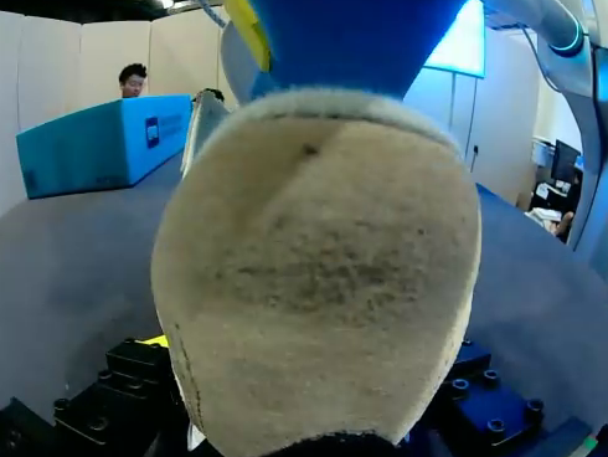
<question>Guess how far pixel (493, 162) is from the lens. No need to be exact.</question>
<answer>81 in</answer>
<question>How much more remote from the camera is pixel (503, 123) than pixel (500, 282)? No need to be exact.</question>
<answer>66 in</answer>
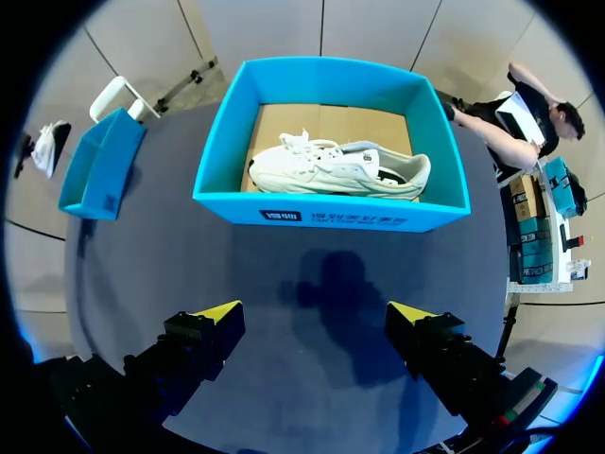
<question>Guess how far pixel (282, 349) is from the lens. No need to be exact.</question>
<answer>12 in</answer>
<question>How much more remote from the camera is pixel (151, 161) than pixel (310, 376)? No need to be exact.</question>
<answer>3 in</answer>
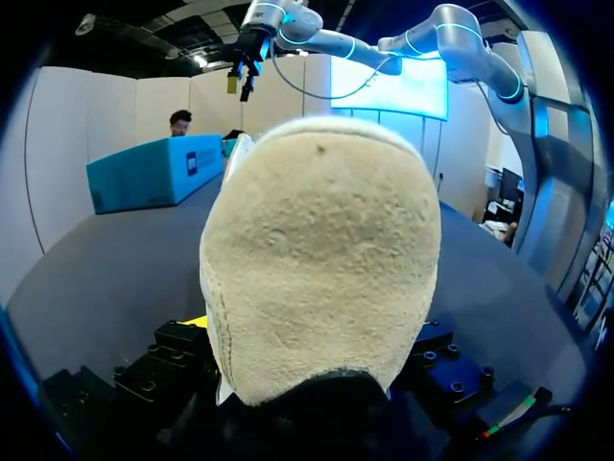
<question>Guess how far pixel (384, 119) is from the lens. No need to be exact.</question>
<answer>71 in</answer>
